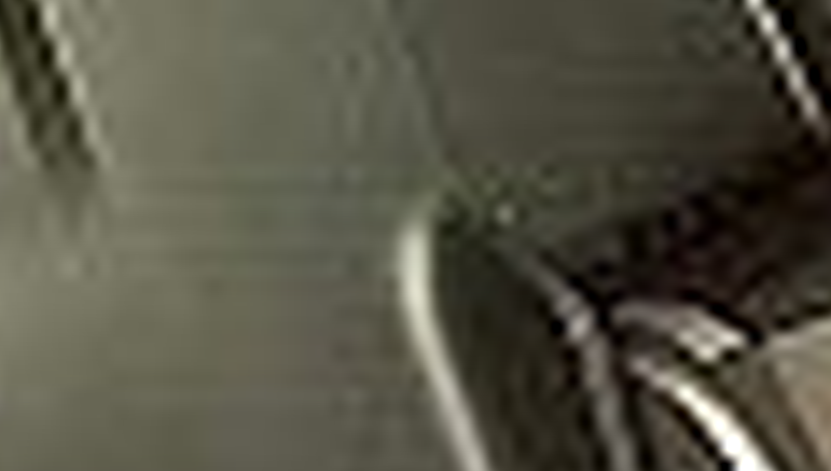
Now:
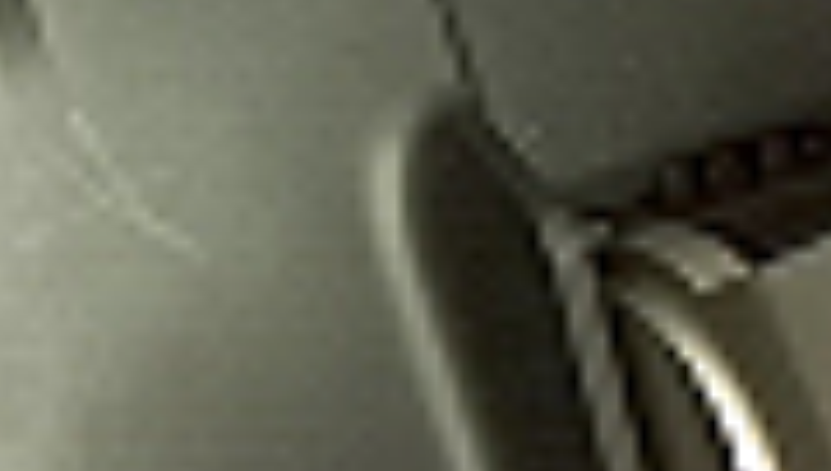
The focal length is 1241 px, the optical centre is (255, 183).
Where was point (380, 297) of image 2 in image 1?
[409, 379]
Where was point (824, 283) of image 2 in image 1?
[823, 355]
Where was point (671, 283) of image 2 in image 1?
[673, 352]
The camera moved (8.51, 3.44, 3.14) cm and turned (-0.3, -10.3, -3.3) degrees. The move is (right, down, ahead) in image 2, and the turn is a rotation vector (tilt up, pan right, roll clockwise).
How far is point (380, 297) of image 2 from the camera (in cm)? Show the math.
Match in image 1: (409, 379)
Lens distortion: small
With the camera's turn undone = (409, 379) rotated by (0.3, 10.3, 3.3) degrees = (631, 395)
Parallax in x = 631 - 380 = 251 px
Pixels from centre = 631 - 255 = 376 px
Depth = (focal length * move right - pixels from centre * move ahead) / parallax = (1241 * 8.51 - 376 * 3.14) / 251 = (10560.91 - 1180.64) / 251 = 9380.27 / 251 = 37.4 cm
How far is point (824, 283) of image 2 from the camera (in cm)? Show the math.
Match in image 1: (823, 355)
Lens distortion: small
With the camera's turn undone = (823, 355) rotated by (0.3, 10.3, 3.3) degrees = (1107, 409)
Parallax in x = 1107 - 824 = 283 px
Pixels from centre = 1107 - 255 = 852 px
Depth = (focal length * move right - pixels from centre * move ahead) / parallax = (1241 * 8.51 - 852 * 3.14) / 283 = (10560.91 - 2675.28) / 283 = 7885.63 / 283 = 27.9 cm
